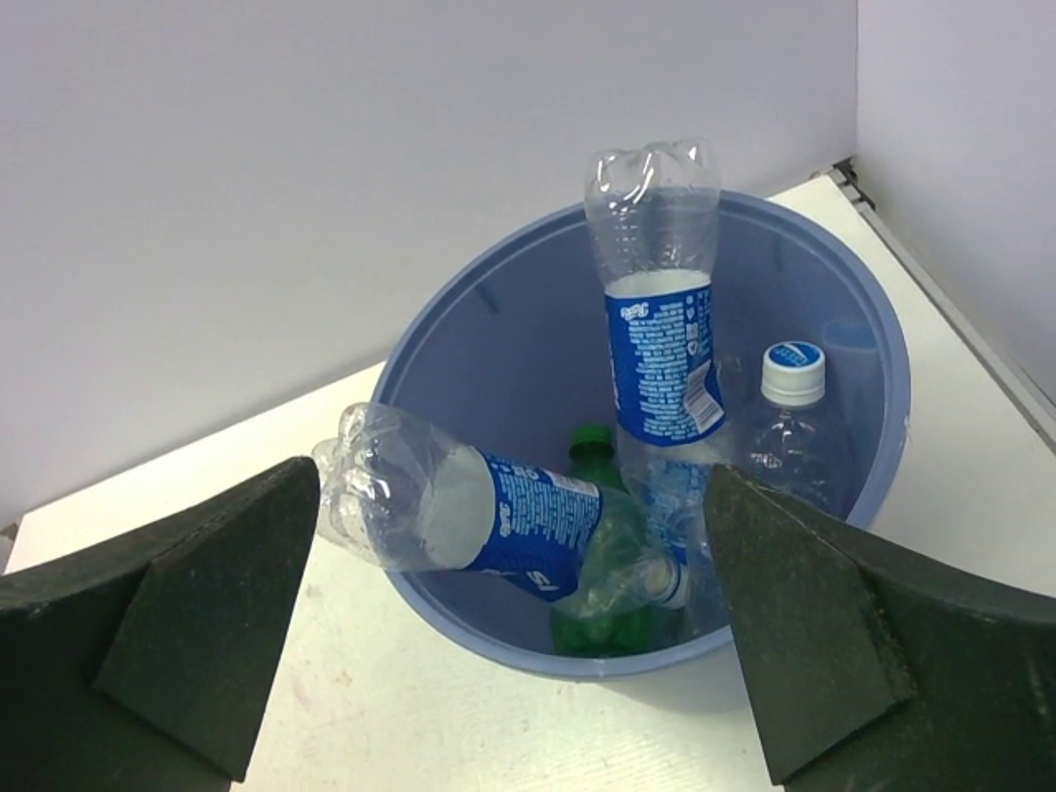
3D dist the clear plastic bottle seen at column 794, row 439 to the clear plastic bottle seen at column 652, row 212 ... 5 inches
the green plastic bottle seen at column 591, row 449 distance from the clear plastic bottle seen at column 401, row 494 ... 9 inches
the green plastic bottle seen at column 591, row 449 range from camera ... 18 inches
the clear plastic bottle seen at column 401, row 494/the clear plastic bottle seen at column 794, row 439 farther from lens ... the clear plastic bottle seen at column 794, row 439
